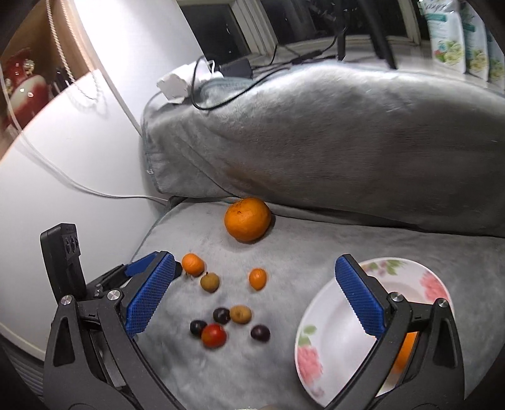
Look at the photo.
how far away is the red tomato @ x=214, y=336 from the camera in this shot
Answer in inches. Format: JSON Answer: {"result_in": 8}
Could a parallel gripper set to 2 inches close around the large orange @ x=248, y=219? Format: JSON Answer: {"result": false}
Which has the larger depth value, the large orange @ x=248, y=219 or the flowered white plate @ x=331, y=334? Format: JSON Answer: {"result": "large orange"}
